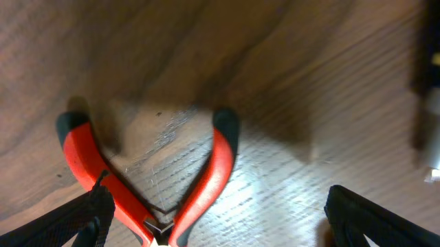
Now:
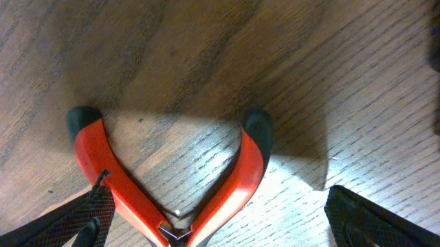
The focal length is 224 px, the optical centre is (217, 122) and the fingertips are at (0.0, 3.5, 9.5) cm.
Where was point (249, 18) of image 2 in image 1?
[267, 34]
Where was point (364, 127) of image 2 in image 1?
[354, 137]
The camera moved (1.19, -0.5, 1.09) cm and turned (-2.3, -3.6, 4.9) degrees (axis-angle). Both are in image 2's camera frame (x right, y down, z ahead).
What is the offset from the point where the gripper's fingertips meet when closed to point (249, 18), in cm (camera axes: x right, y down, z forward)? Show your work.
Same point in image 1: (267, 34)
Lens distortion: small
Corrected for the turn = (267, 34) rotated by (2.3, 3.6, -4.9) degrees = (275, 17)
Shift in x = 275 - 249 = 26 px
Pixels from centre = 275 - 217 = 58 px
Depth = (focal length * move right - pixels from centre * move ahead) / shift = (224 * 1.19 - 58 * 1.09) / 26 = (266.56 - 63.22) / 26 = 203.34 / 26 = 7.8 cm
Right of the camera = (x - centre x) * depth / focal length = (249 - 217) * 7.8 / 224 = 1.1 cm
Down from the camera = (y - centre y) * depth / focal length = (18 - 122) * 7.8 / 224 = -3.6 cm
From the fingertips = (right, down, depth) - fingertips = (1.1, -3.6, 7.8) - (0.0, 3.5, 9.5) = (1.1, -7.1, -1.7) cm
Between the fingers? no
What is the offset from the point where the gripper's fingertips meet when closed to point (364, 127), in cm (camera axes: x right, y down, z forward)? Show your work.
Same point in image 1: (354, 137)
Lens distortion: small
Corrected for the turn = (354, 137) rotated by (2.3, 3.6, -4.9) degrees = (374, 116)
Shift in y = 116 - 127 = -11 px
Pixels from centre = 116 - 122 = -6 px
Depth = (focal length * move down - pixels from centre * move ahead) / shift = (224 * (-0.5) - (-6) * 1.09) / (-11) = (-112 - (-6.54)) / (-11) = -105.46 / (-11) = 9.6 cm
Right of the camera = (x - centre x) * depth / focal length = (364 - 217) * 9.6 / 224 = 6.3 cm
Down from the camera = (y - centre y) * depth / focal length = (127 - 122) * 9.6 / 224 = 0.2 cm
From the fingertips = (right, down, depth) - fingertips = (6.3, 0.2, 9.6) - (0.0, 3.5, 9.5) = (6.3, -3.3, 0.1) cm
Between the fingers? no
